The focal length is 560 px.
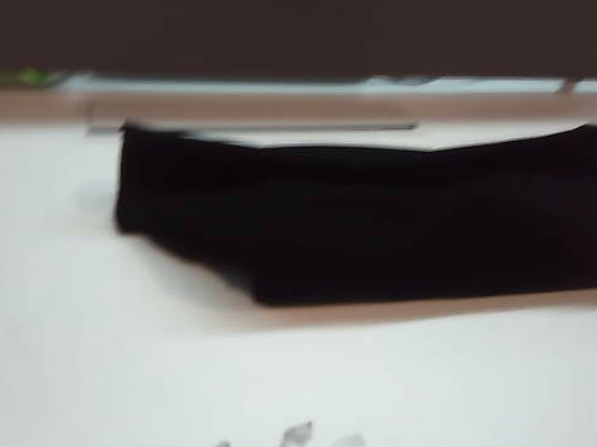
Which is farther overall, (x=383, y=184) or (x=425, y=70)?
(x=425, y=70)

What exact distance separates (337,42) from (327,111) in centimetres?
8.9

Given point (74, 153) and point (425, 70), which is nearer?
point (74, 153)

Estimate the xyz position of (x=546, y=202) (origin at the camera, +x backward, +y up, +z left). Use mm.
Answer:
(-476, 17, -207)

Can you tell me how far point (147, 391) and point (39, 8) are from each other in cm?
51.4

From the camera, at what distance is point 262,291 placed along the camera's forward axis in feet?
1.211

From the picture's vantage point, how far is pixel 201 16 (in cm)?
68.0

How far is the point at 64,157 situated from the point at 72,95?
0.183 meters

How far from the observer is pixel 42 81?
27.53 inches

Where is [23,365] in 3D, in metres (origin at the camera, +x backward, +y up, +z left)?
(-0.308, -0.078, 0.151)

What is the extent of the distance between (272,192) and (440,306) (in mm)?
155

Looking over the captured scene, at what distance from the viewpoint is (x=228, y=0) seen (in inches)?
26.64

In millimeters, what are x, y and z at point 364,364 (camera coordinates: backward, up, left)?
(-334, -84, -39)

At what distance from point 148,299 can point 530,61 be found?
26.43 inches

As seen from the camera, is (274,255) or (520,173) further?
(520,173)

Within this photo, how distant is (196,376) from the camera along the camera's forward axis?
0.312 metres

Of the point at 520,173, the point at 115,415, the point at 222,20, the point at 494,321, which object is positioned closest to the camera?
the point at 115,415

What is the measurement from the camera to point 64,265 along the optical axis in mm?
389

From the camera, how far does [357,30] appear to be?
73.0 cm

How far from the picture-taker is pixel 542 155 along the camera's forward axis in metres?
0.535

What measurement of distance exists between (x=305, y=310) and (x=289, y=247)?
0.044 metres

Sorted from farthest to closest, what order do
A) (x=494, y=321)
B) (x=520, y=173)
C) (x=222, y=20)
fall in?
(x=222, y=20)
(x=520, y=173)
(x=494, y=321)

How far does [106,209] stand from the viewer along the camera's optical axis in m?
0.462
